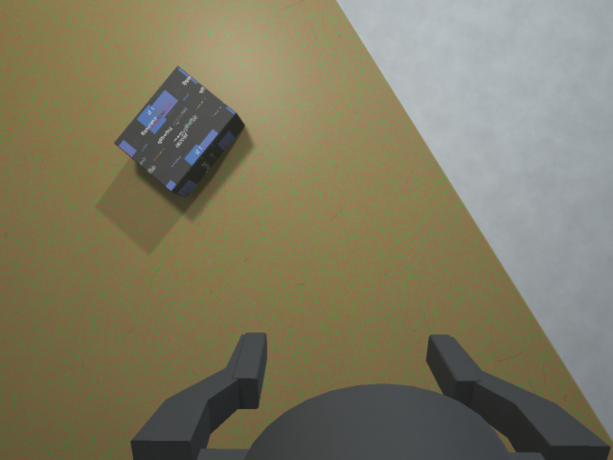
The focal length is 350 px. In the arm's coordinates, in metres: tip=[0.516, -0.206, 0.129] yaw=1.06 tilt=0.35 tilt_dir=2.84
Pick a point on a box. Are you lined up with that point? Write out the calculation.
Box: pixel (180, 132)
Spot straight below the gripper: (340, 303)
Error right in the picture ≈ -0.132 m
Error up in the picture ≈ 0.140 m
Picture right, in the arm's axes = (cos(yaw), sin(yaw)) = (cos(1.06), sin(1.06)) = (0.489, 0.872)
Picture up, in the arm's axes = (-sin(yaw), cos(yaw)) = (-0.872, 0.489)
Move = error right × picture right + error up × picture up = -0.132 × (0.489, 0.872) + 0.140 × (-0.872, 0.489) = (-0.187, -0.047) m
Target = tip + move = (0.516, -0.206) + (-0.187, -0.047) = (0.329, -0.253) m
Distance to move = √((-0.187)² + (-0.047)²) = 0.193 m
Lined up (within 0.02 m)? 0.193 ≥ 0.02, so no
